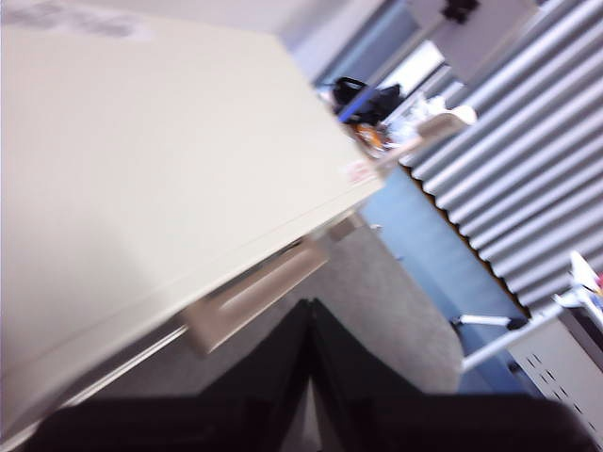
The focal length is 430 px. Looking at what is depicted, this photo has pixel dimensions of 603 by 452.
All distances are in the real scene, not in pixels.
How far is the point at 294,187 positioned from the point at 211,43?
15.0cm

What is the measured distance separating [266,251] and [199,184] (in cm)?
5.9

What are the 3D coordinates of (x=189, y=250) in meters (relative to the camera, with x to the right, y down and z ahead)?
(-0.064, 0.013, 0.231)

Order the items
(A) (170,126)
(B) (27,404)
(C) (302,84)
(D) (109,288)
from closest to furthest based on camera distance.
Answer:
(B) (27,404), (D) (109,288), (A) (170,126), (C) (302,84)

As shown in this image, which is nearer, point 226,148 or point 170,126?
point 170,126

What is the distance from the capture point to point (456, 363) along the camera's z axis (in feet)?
2.456

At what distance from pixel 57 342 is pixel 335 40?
1174mm

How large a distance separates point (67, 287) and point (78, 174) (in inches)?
2.44

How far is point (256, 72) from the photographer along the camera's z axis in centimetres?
39.5

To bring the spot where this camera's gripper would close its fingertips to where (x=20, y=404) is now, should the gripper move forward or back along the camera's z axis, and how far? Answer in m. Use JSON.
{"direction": "forward", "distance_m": 0.027}

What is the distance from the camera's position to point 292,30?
0.980 m

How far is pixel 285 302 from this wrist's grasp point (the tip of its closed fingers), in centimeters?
44.0

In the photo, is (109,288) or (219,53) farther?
(219,53)

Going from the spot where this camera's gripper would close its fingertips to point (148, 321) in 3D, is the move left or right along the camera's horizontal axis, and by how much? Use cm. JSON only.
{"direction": "left", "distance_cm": 7.4}

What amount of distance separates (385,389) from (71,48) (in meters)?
0.272

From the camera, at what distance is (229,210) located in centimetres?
26.9

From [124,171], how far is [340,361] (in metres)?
0.185

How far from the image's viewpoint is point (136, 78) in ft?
0.916

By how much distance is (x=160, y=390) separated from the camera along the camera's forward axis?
1.264ft

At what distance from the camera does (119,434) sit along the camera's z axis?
0.171ft

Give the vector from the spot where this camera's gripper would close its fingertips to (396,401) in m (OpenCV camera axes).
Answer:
(0.010, -0.007, -0.067)

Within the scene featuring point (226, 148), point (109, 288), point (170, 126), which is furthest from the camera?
point (226, 148)

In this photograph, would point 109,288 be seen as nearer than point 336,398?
No

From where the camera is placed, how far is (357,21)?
3.806 ft

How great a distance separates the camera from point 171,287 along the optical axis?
0.696ft

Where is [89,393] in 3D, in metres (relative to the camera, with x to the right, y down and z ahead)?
(-0.153, 0.117, 0.302)

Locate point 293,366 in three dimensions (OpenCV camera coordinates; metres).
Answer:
(-0.003, 0.030, 0.092)
